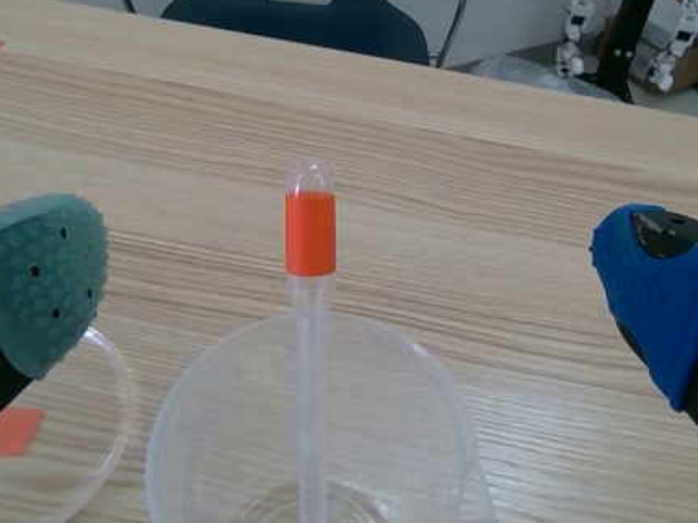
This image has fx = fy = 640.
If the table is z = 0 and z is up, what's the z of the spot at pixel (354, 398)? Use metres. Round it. about 0.08m
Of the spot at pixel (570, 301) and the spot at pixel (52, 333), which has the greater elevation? the spot at pixel (52, 333)
